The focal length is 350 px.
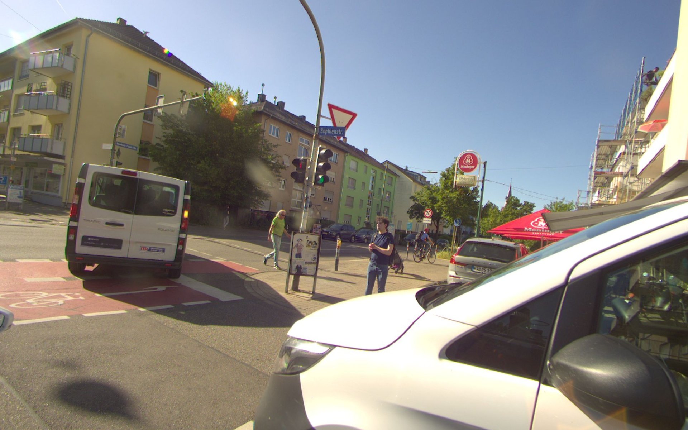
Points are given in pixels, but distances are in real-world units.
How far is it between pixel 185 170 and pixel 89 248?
20.6 meters

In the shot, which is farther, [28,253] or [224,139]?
[224,139]

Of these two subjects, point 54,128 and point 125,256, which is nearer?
point 125,256

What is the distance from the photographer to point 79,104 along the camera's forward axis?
24.1 metres

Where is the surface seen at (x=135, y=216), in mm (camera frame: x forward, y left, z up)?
(6103, 3622, 135)

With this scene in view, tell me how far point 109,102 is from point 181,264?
84.1ft

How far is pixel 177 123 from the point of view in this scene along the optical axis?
83.9ft

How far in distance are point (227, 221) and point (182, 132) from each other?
24.3ft

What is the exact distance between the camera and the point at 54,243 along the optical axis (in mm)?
9051

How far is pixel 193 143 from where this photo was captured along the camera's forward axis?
23.5 m

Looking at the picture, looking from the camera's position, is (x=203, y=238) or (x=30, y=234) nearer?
(x=30, y=234)

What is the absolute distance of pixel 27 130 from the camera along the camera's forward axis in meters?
28.1

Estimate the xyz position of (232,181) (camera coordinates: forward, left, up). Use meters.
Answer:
(25.06, 8.04, 2.94)

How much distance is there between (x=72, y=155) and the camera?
24.1 m

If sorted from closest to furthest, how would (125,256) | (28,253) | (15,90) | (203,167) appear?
(125,256), (28,253), (203,167), (15,90)

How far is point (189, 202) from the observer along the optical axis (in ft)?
21.5

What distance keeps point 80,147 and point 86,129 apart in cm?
133

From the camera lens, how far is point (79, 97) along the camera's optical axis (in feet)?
79.2

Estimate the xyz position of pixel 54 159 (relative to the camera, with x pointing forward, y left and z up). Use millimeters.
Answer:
(25192, 20761, 4474)

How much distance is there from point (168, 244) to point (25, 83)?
34446mm

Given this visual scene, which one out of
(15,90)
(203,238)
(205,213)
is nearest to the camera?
(203,238)

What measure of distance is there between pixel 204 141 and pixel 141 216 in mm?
21216

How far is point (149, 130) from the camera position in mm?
28345
